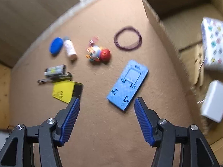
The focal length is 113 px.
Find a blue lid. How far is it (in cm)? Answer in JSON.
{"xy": [55, 45], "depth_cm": 28.4}
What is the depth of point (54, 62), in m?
0.286
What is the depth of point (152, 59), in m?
0.170
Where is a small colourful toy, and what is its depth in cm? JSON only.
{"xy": [100, 54], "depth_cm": 20.3}
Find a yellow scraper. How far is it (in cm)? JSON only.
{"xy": [66, 89], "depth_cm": 23.6}
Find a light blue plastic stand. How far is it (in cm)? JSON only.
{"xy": [128, 84], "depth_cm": 17.2}
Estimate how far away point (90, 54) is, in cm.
20.9
